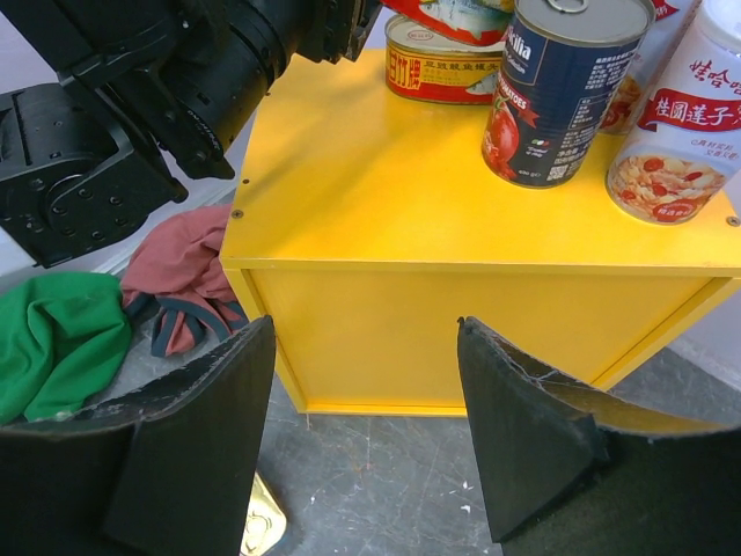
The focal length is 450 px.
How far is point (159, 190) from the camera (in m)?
0.22
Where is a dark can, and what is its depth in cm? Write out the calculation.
Position in the image: (567, 87)
Opposite edges: (500, 74), (611, 99)
Apparent span = sqrt((611 - 500)**2 + (99 - 74)**2) = 114 px
True span ~ 6.6 cm
Depth = focal length * true span / apparent span = 450 * 6.6 / 114 = 26.1 cm
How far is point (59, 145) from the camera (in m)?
0.20
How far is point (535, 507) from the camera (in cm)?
8.1
